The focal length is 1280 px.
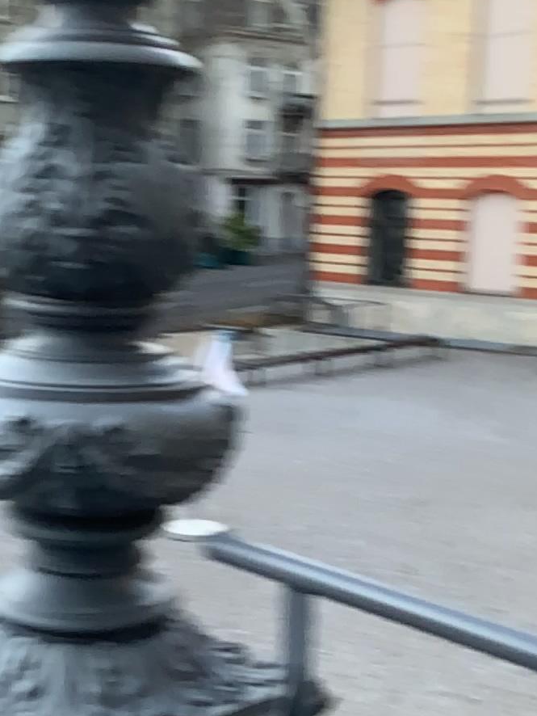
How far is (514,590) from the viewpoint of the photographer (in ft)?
4.24

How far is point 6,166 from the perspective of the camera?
148 centimetres

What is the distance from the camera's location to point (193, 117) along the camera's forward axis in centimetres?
152

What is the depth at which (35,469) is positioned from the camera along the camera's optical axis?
1.44 m

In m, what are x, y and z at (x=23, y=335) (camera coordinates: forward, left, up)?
(1.53, 0.30, 0.03)

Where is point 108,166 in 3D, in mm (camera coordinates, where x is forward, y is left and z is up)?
(1487, 186, 223)

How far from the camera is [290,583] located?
140cm

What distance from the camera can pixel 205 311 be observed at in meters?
1.61

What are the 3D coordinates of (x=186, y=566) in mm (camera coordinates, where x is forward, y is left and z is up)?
(1597, 102, -262)

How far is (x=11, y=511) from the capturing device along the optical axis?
1511 millimetres

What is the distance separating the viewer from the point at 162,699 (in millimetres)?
1515

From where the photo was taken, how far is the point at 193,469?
4.92ft
